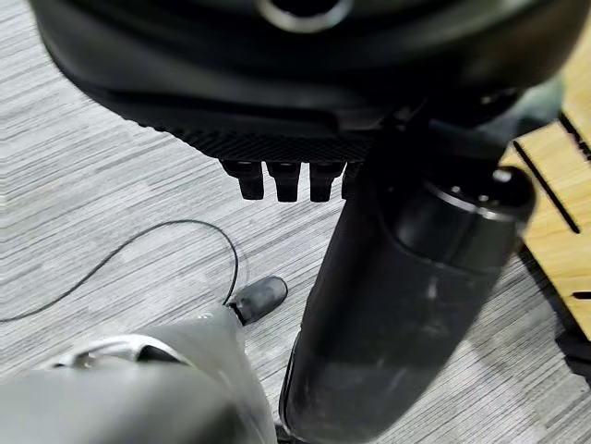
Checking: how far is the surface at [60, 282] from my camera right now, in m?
0.569 m from the camera.

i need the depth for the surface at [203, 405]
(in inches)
Depth: 5.1 in.

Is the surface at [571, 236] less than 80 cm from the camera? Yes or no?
Yes.

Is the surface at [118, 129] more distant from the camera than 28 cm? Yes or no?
Yes.

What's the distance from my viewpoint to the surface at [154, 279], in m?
Somewhere near 0.587 m.

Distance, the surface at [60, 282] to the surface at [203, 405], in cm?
Somewhere around 63.6 cm.

